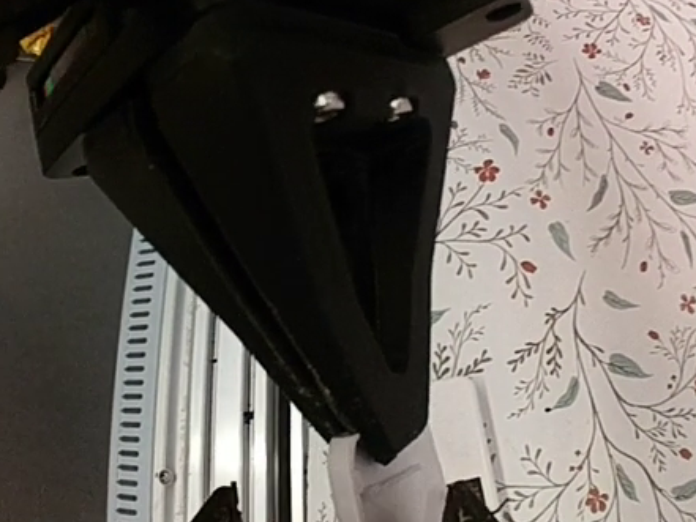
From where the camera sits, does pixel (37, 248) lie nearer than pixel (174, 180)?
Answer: No.
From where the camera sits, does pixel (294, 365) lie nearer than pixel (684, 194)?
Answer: Yes.
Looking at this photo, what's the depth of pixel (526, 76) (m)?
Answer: Its depth is about 0.421m.
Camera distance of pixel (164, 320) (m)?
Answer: Depth: 0.397m.
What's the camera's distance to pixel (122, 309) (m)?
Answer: About 0.409m.
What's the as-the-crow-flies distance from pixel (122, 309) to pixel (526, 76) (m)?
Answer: approx 0.387m
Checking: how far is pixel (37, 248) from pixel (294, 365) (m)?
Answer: The distance is about 0.465m.
